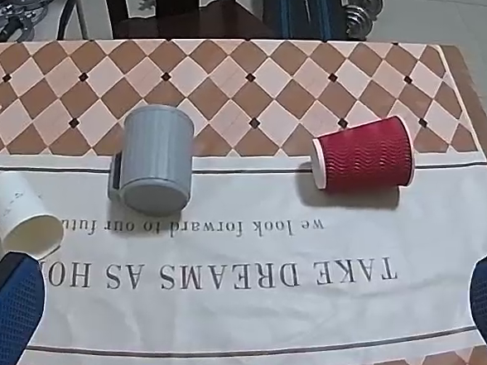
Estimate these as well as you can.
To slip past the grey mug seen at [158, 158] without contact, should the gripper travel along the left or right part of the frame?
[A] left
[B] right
B
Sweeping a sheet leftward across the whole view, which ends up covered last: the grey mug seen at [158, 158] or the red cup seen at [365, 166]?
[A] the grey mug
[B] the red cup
A
